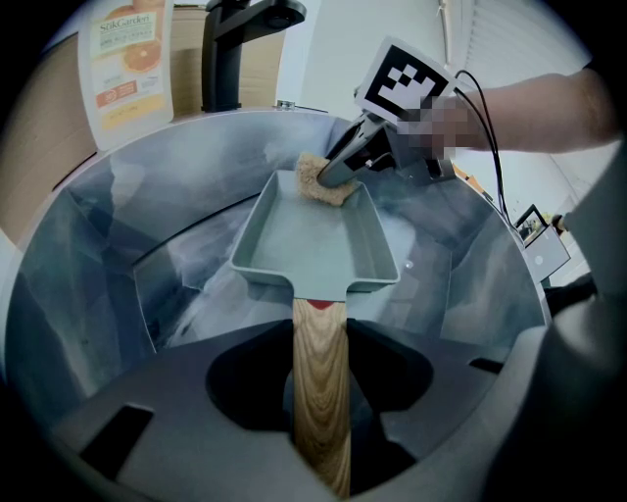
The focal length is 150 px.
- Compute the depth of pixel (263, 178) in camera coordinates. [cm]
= 22.8
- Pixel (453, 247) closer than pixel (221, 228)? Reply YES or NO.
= NO
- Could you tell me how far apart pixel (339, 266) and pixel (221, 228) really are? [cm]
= 16.9
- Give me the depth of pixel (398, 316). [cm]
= 14.6
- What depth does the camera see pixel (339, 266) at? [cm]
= 17.8
